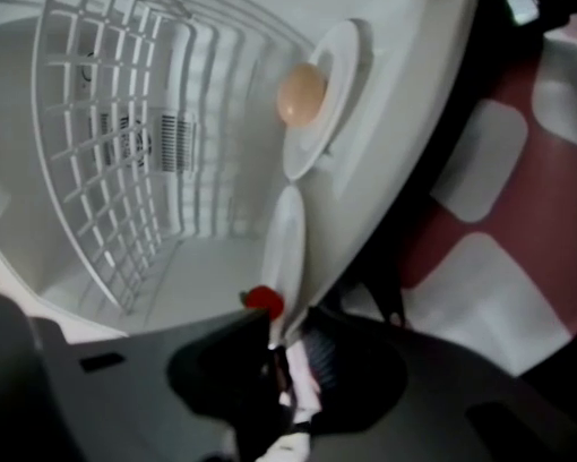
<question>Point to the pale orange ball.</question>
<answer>(301, 93)</answer>
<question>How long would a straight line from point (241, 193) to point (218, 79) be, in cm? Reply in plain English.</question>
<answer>The segment joining point (241, 193) and point (218, 79) has a length of 17.7 cm.</answer>
